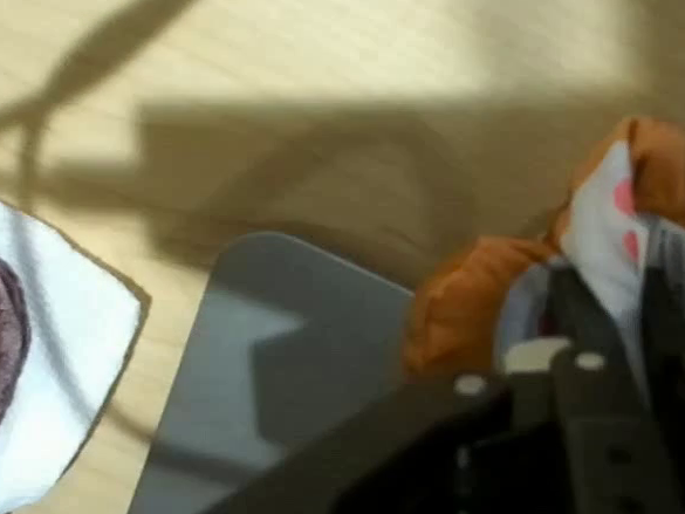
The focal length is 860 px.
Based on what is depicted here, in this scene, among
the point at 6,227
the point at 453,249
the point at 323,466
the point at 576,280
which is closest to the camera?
the point at 323,466

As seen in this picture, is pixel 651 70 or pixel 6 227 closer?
pixel 651 70

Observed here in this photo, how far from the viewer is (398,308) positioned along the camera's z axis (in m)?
0.222

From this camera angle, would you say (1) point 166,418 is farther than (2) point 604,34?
Yes

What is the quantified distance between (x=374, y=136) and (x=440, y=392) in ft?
0.347

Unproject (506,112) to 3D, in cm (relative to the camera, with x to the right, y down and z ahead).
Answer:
(3.9, -3.4, 19.9)

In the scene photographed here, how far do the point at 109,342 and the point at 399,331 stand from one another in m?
0.085

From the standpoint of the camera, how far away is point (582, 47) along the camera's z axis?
0.188 m

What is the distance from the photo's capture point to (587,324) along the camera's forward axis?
0.455ft

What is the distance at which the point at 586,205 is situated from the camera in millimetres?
155

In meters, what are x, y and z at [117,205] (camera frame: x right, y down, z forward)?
(-0.059, -0.014, 0.240)

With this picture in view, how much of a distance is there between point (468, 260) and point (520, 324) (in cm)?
1.7

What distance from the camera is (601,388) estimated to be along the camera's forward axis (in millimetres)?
118

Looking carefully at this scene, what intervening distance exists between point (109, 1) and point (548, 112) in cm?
10.9

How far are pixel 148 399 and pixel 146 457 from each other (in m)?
0.021

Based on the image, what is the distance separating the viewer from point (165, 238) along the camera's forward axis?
9.44 inches

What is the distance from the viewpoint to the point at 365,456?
105 millimetres

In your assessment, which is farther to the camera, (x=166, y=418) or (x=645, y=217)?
(x=166, y=418)

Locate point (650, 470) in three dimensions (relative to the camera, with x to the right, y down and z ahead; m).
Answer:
(0.034, 0.024, 0.092)

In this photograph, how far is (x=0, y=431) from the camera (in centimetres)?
26.9

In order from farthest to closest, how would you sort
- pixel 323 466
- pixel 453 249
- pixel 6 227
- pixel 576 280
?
pixel 6 227 > pixel 453 249 > pixel 576 280 > pixel 323 466

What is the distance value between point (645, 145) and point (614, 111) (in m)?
0.039

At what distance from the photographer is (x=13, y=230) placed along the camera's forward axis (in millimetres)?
248
